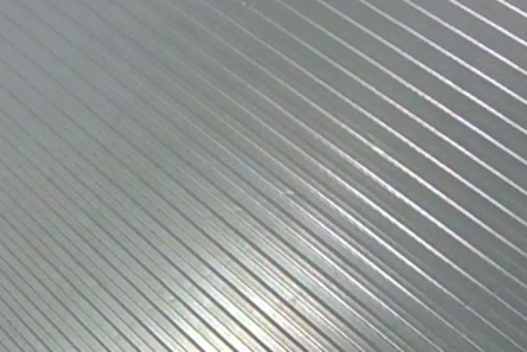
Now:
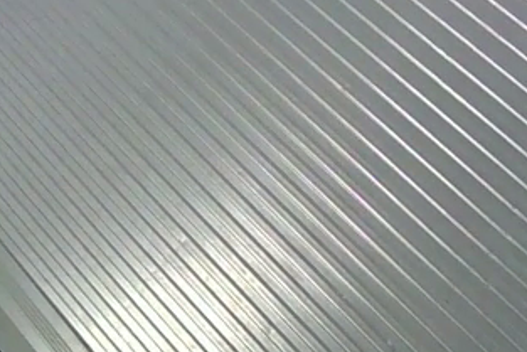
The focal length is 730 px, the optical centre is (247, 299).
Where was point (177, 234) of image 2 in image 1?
out of view
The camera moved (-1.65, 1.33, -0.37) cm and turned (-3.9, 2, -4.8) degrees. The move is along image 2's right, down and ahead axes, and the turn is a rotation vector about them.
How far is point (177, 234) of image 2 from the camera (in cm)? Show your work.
In image 1: out of view, so can't triangulate
Depth by eye: about 16.8 cm
